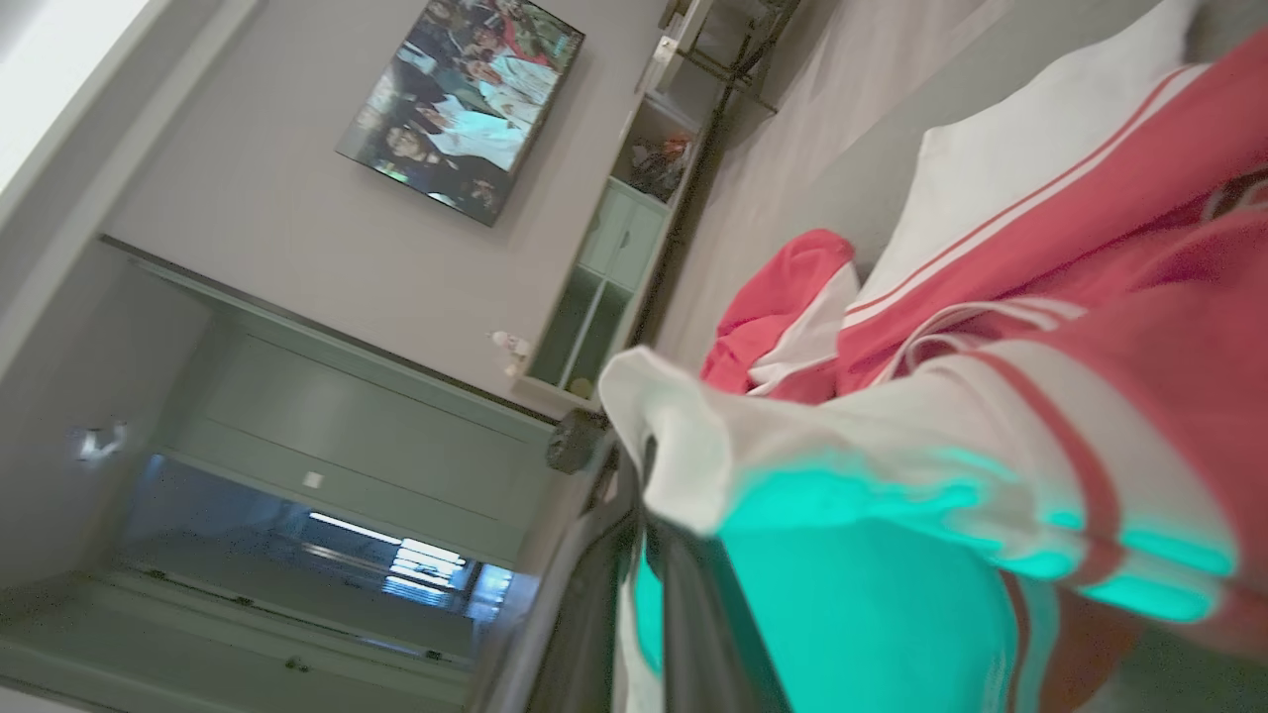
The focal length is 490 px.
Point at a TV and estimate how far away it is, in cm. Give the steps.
Location: (451, 117)
Edge pixels: (392, 57), (540, 129)
Apparent span = √((540 − 392)² + (129 − 57)²) = 165 px
Real span ≈ 74.0 cm
Depth = focal length × real span / apparent span = 490 × 74.0 / 165 = 219.8 cm
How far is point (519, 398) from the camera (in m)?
2.28
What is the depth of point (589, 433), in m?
2.07
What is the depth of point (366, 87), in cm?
225.2
